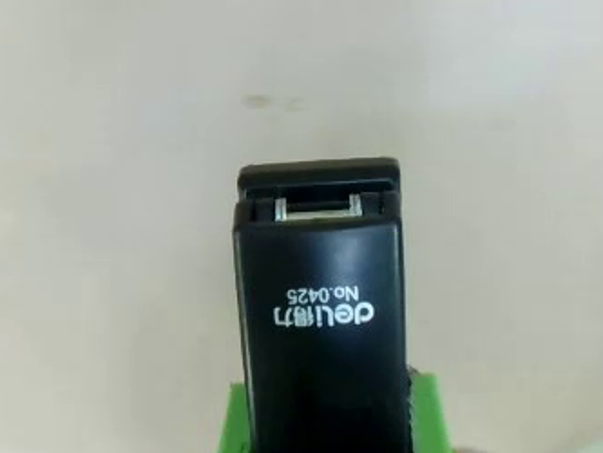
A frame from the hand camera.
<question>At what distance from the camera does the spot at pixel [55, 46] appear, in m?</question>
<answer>0.237 m</answer>
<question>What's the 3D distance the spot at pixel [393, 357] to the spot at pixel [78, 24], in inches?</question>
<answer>7.4 in</answer>
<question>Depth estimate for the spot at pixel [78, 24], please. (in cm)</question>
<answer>23.4 cm</answer>
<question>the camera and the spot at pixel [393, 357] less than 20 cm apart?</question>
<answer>Yep</answer>
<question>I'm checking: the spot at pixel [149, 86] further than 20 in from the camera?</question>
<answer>Nope</answer>
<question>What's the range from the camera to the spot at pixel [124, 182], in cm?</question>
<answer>25.3 cm</answer>
